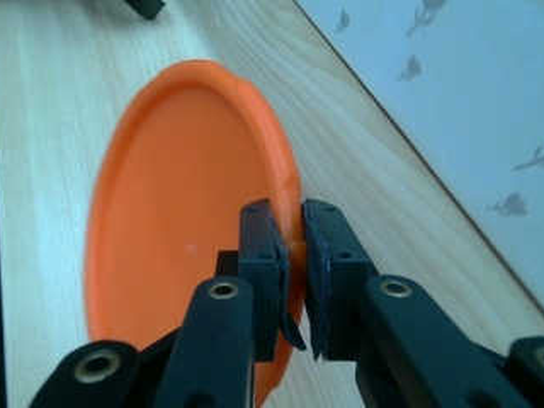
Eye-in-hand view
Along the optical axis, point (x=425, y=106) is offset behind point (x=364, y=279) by 14.0 centimeters.
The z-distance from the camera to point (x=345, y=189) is 23.1 centimeters.
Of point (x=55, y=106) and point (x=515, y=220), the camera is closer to point (x=515, y=220).
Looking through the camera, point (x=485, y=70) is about 17.5 centimeters away.
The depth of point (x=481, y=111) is 18.5 centimeters.
